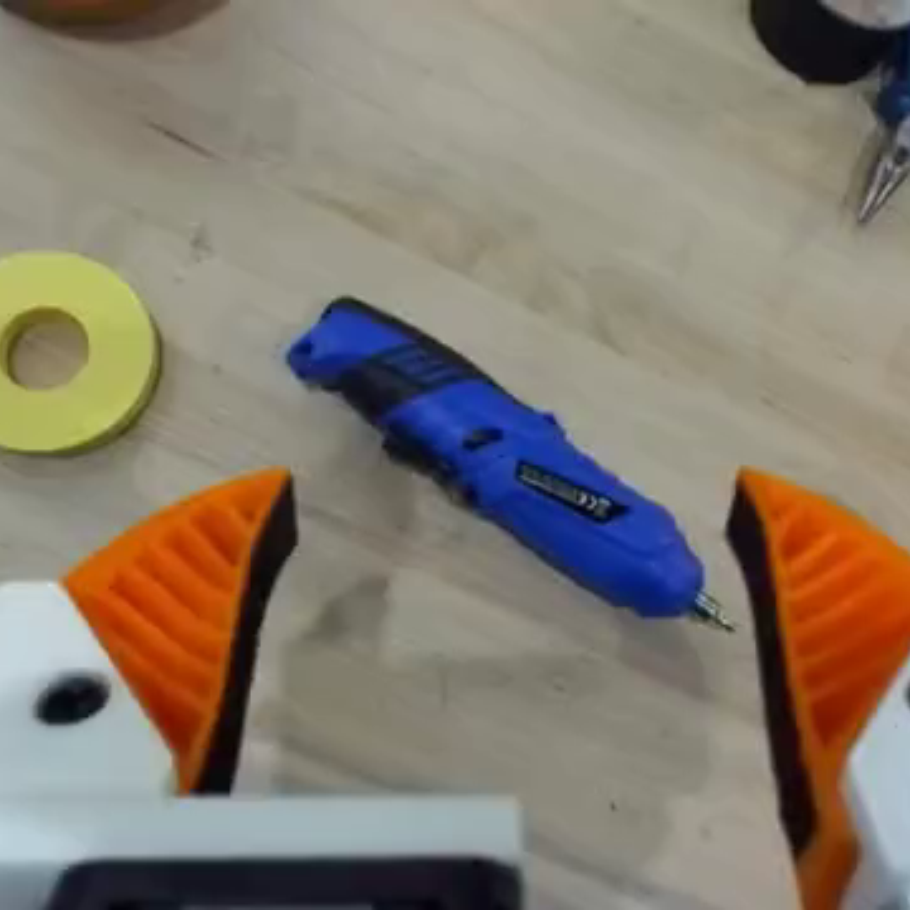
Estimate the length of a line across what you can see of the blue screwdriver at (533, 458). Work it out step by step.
Real span ≈ 5.0 cm
Edge pixels: (492, 519), (558, 423)
Apparent span = √((558 − 492)² + (519 − 423)²) = 116 px
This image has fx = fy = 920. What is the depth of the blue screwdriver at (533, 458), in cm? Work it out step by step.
Depth = focal length × real span ÷ apparent span = 920 × 5.0 ÷ 116 = 39.7 cm
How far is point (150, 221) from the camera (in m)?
0.425
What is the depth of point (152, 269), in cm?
42.0
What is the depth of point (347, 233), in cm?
44.0
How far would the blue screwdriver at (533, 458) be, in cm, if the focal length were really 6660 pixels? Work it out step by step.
Depth = focal length × real span ÷ apparent span = 6660 × 5.0 ÷ 116 = 287.1 cm
